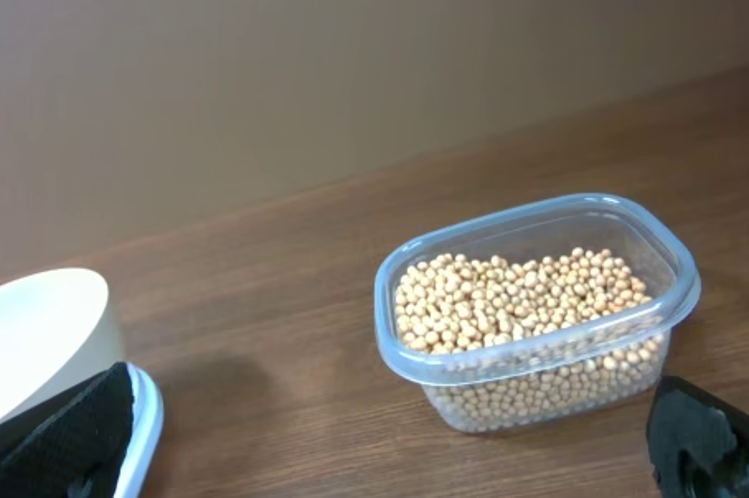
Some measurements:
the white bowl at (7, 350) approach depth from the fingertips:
0.21 m.
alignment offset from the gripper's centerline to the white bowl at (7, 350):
Left: 0.27 m, then down: 0.17 m.
